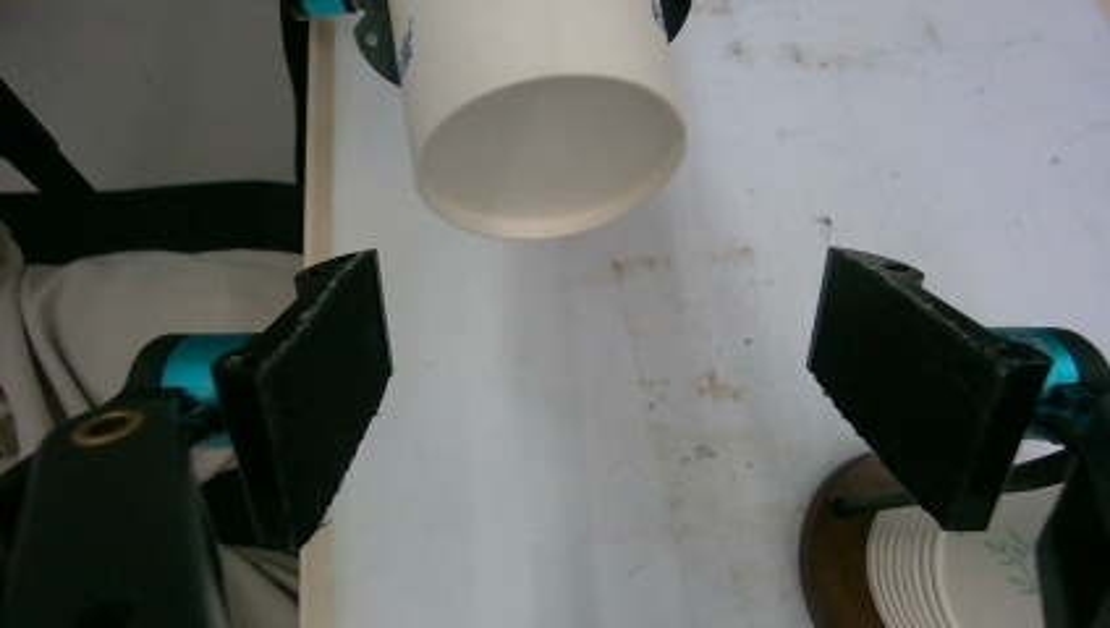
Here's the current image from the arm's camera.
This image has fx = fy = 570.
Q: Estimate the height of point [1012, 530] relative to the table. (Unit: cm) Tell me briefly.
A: Point [1012, 530] is 8.6 cm above the table.
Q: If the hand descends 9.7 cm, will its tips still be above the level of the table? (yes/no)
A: Yes.
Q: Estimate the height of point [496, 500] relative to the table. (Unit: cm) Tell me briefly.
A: Point [496, 500] is 0.0 cm above the table.
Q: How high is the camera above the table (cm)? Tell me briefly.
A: The camera is 25.5 cm above the table.
